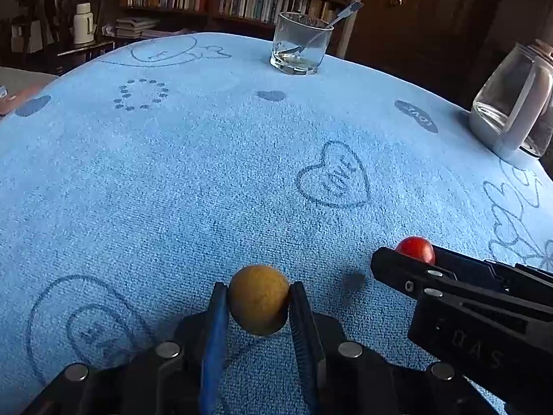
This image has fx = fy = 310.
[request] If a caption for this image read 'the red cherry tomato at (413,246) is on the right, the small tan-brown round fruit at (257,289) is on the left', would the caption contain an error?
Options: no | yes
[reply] no
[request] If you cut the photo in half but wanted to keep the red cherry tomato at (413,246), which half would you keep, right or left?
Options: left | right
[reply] right
